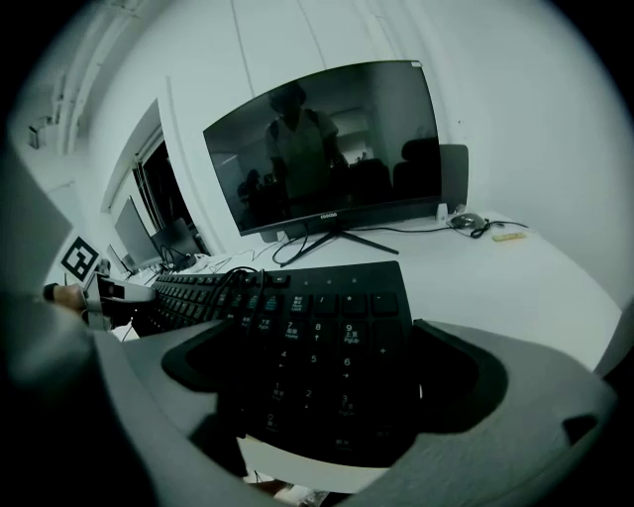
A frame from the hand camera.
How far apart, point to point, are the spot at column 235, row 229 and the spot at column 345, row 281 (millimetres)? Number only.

752

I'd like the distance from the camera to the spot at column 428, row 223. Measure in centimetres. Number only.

43.4

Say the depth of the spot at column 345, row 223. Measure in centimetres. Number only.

51.1

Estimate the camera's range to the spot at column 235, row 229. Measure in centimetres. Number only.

70.1

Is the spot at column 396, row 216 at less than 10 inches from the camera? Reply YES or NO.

NO

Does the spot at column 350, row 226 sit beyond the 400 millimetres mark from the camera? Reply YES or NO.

YES

